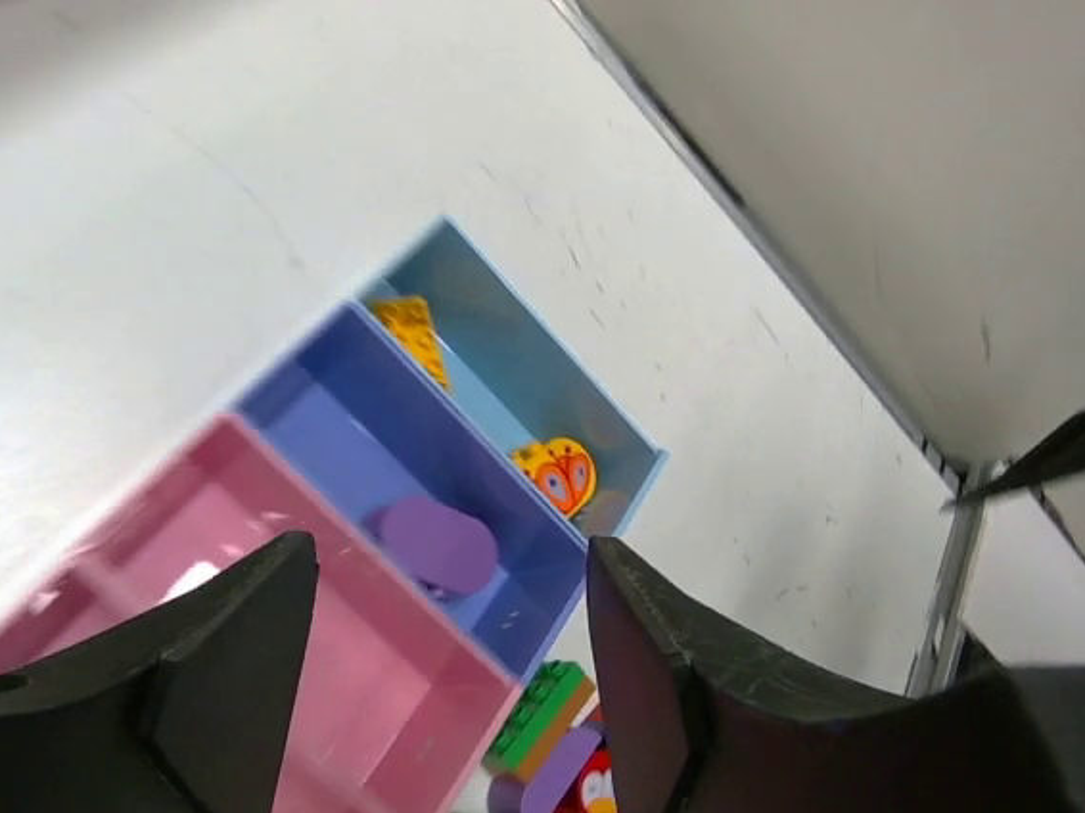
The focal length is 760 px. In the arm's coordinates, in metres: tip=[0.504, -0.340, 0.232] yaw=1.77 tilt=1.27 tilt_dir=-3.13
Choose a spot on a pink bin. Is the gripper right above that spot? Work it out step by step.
Pink bin: pixel (401, 704)
Going straight down, the gripper lands at: (210, 644)
Error right in the picture ≈ 0.092 m
Error up in the picture ≈ -0.024 m
Picture right, in the arm's axes = (cos(yaw), sin(yaw)) = (cos(1.77), sin(1.77)) = (-0.198, 0.980)
Picture up, in the arm's axes = (-sin(yaw), cos(yaw)) = (-0.980, -0.198)
Move = error right × picture right + error up × picture up = 0.092 × (-0.198, 0.980) + (-0.024) × (-0.980, -0.198) = (0.005, 0.095) m
Goal = tip + move = (0.504, -0.340) + (0.005, 0.095) = (0.509, -0.245) m
Distance to move = √(0.005² + 0.095²) = 0.095 m
Lined up (within 0.02 m)? 0.095 ≥ 0.02, so no
